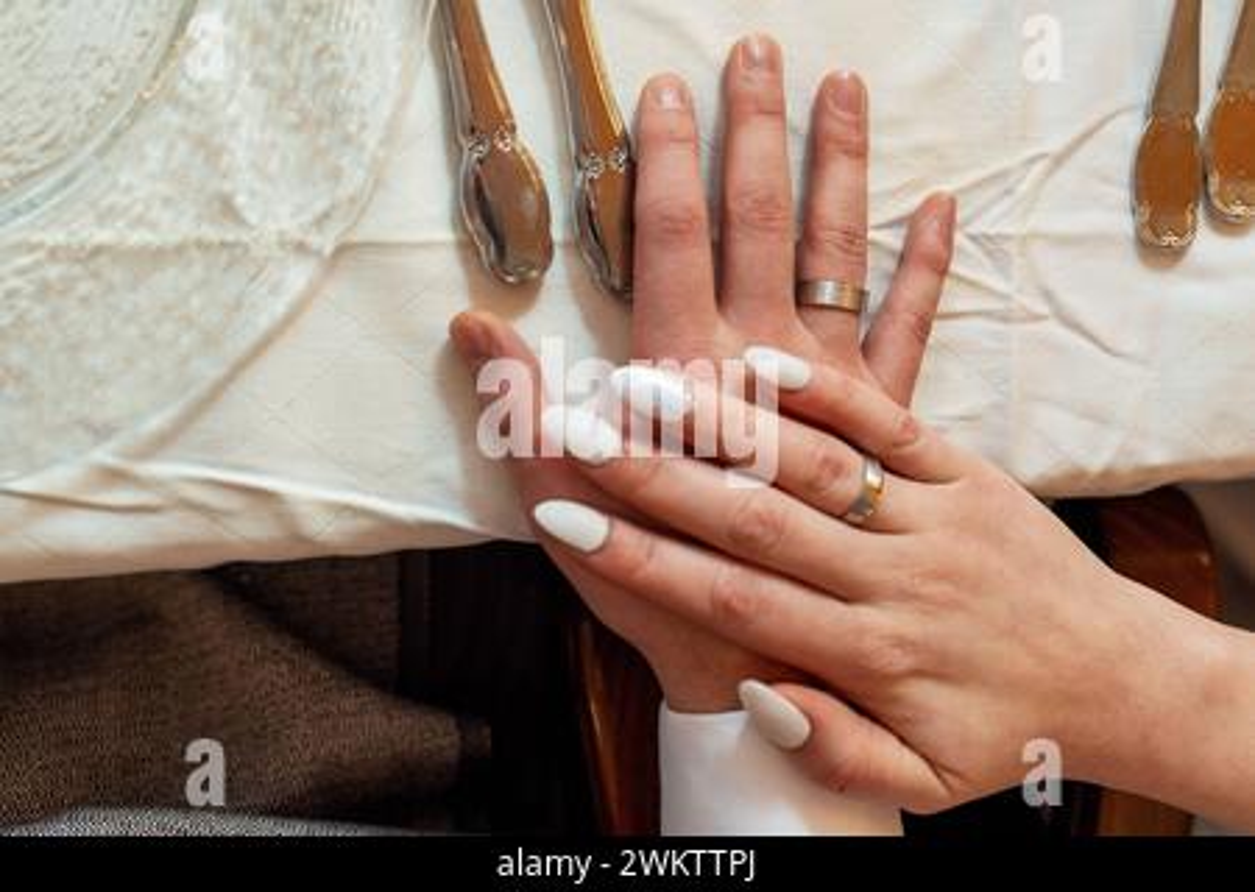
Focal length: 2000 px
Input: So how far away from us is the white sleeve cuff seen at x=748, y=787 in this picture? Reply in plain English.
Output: I'd estimate 56.9 centimeters.
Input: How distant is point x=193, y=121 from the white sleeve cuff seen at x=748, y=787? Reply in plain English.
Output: Around 24.0 centimeters.
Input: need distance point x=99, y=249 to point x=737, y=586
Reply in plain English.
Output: Around 19.4 centimeters, point to point.
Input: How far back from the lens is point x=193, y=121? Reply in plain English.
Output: That's 53.5 centimeters.
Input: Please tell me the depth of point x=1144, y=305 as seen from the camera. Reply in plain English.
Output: Looks like 58.6 centimeters.
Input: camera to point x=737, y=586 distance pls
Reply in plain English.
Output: Maybe 55.4 centimeters.
